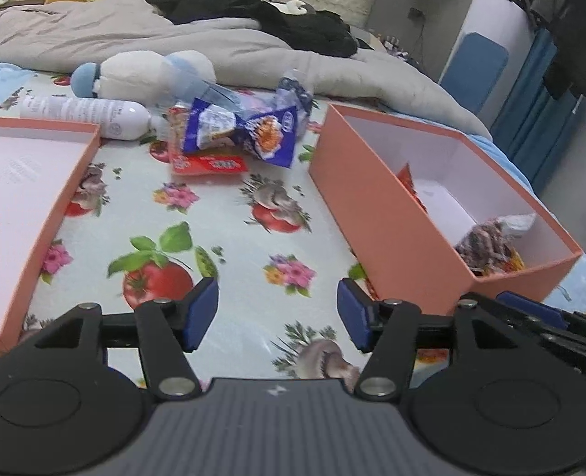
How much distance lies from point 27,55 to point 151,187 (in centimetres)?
57.8

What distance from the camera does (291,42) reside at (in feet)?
2.862

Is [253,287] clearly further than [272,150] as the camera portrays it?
No

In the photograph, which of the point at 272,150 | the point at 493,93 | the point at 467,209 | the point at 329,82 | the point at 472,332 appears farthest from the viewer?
the point at 493,93

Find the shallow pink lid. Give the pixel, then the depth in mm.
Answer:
(65, 198), 324 mm

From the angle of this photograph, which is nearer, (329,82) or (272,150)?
(272,150)

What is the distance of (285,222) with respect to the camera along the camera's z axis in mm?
439

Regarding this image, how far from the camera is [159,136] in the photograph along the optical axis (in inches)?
17.89

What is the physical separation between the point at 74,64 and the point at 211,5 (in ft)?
1.629

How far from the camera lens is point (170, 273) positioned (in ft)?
1.072

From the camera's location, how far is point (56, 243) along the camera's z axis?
297mm

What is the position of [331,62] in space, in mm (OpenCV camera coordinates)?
(107, -462, 819)

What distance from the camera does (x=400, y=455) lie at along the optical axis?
0.147 ft

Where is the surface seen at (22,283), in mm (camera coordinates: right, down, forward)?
(-229, 45, 224)

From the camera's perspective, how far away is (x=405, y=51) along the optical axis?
79.93 inches

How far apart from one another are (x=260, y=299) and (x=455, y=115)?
3.060 ft

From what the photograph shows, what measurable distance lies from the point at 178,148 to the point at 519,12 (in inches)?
95.90

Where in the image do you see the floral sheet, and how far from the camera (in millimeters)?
(234, 239), 389 millimeters

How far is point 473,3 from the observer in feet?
4.875
